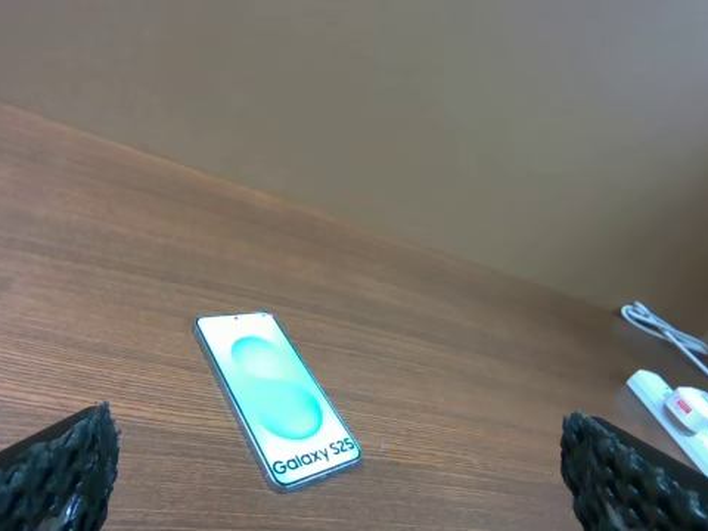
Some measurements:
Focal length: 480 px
- For this photo, is point (21, 227) or point (354, 47) closer to the camera?
- Point (21, 227).
- Is point (528, 59) at a shallower depth than point (499, 505)? Write 1 for yes and 0 for no.
- 0
- Which one's nearer, point (486, 369) or point (227, 351)?
- Point (227, 351).
- For the log: distance between point (486, 369) and point (227, 351)?
- 283 millimetres.
- Find the real distance, not the image one, between point (499, 505) and point (695, 435).
- 350 millimetres.
- I'm wondering how far point (354, 47) is from point (21, 227).
- 381 millimetres.
- What is the depth value of point (695, 435)?
- 548 millimetres.
